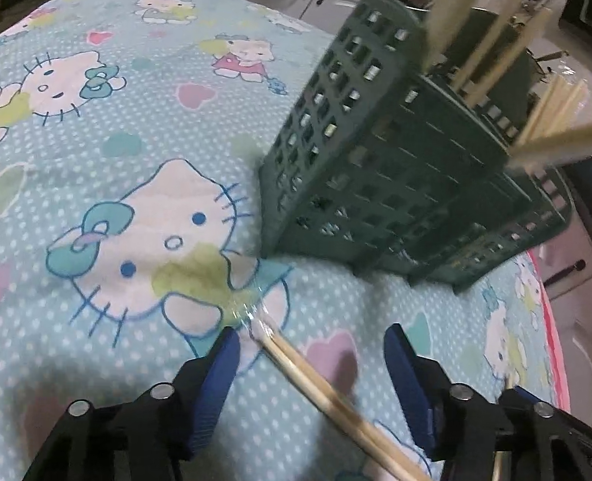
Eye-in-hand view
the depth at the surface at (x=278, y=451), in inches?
That's 3.8 inches.

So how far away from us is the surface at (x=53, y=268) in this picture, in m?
It's 0.089 metres away.

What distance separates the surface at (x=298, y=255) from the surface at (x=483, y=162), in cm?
9.8 centimetres

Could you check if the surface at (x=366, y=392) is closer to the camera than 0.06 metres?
No

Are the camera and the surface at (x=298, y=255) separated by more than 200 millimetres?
No

